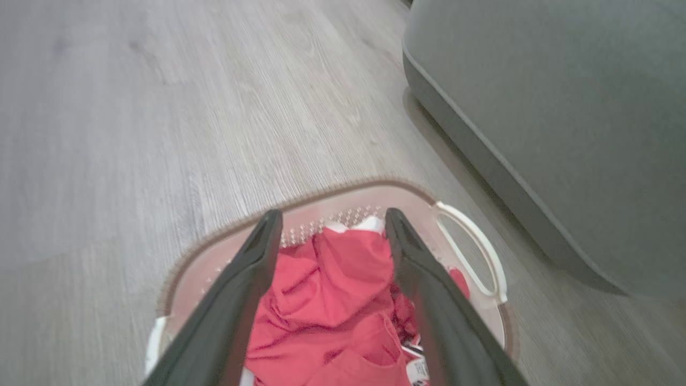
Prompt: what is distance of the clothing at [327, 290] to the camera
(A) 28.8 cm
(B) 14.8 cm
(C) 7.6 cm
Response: (A) 28.8 cm

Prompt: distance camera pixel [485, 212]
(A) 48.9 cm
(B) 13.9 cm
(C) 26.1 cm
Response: (A) 48.9 cm

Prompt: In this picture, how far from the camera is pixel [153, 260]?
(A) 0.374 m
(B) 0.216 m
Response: (A) 0.374 m

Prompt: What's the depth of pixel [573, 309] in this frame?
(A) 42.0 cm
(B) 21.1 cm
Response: (A) 42.0 cm

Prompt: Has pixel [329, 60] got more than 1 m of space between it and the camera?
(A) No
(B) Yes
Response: (A) No

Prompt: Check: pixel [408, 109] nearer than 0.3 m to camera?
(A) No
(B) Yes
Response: (A) No

